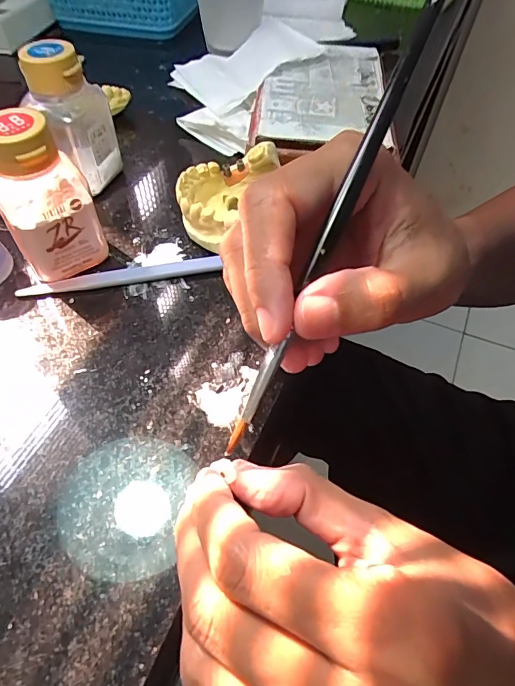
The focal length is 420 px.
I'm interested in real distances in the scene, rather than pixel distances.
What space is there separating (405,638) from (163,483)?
3.96 inches

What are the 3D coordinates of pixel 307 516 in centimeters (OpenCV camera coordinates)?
(1.7, 6.1, 14.4)

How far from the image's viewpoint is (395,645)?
8.9 centimetres

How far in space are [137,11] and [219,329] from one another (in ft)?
1.21

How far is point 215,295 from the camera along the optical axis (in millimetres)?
223

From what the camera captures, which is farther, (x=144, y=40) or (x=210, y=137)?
(x=144, y=40)

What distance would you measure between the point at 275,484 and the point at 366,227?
98 mm

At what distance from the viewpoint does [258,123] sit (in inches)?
11.32

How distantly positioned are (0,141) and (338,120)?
20.9 centimetres

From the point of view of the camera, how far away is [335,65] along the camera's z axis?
1.118 ft

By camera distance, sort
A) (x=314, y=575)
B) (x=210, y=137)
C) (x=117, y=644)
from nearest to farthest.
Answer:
1. (x=314, y=575)
2. (x=117, y=644)
3. (x=210, y=137)

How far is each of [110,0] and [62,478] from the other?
0.45m

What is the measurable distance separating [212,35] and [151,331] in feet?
1.01

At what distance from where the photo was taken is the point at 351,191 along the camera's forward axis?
144 mm

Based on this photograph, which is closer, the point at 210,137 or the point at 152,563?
the point at 152,563

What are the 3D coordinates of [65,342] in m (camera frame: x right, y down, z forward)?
(-0.094, 0.000, 0.200)

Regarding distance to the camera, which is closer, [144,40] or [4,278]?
[4,278]

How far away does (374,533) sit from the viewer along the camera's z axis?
13.6cm

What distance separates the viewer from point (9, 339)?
198mm

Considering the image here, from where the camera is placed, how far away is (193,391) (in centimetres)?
18.7

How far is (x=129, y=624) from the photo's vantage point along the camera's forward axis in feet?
0.43

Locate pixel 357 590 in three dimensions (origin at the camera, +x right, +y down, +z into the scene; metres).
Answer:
(0.023, 0.059, 0.097)

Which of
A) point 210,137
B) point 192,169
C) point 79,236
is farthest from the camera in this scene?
point 210,137
